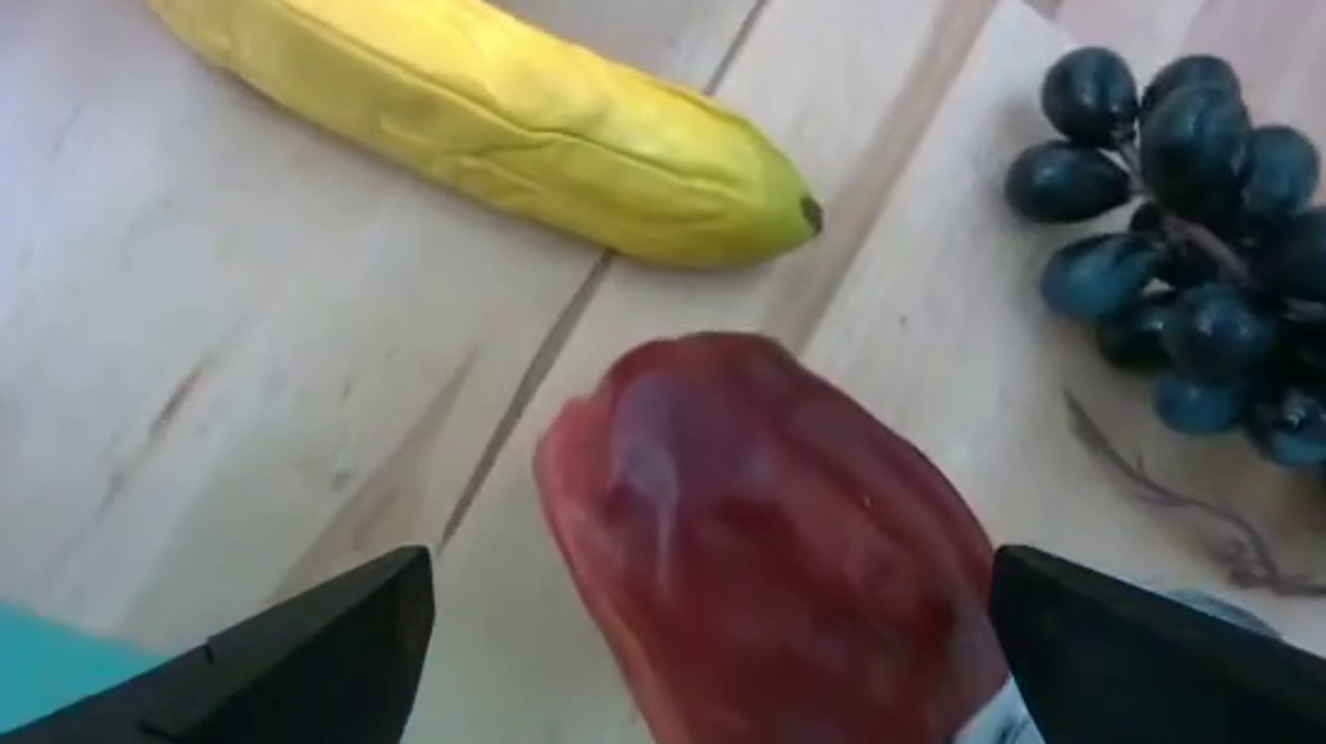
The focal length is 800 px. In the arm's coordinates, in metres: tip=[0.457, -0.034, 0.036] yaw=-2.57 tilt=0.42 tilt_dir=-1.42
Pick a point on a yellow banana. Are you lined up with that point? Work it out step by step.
Yellow banana: pixel (585, 146)
Going straight down, the gripper lands at: (719, 574)
Error right in the picture ≈ -0.016 m
Error up in the picture ≈ 0.067 m
Picture right, in the arm's axes = (cos(yaw), sin(yaw)) = (cos(-2.57), sin(-2.57)) = (-0.841, -0.541)
Picture up, in the arm's axes = (-sin(yaw), cos(yaw)) = (0.541, -0.841)
Move = error right * picture right + error up * picture up = -0.016 * (-0.841, -0.541) + 0.067 * (0.541, -0.841) = (0.050, -0.048) m
Goal = tip + move = (0.457, -0.034) + (0.050, -0.048) = (0.507, -0.082) m
Length of the move = sqrt(0.050^2 + (-0.048)^2) = 0.069 m
Lined up (within 0.02 m)? 0.069 >= 0.02, so no
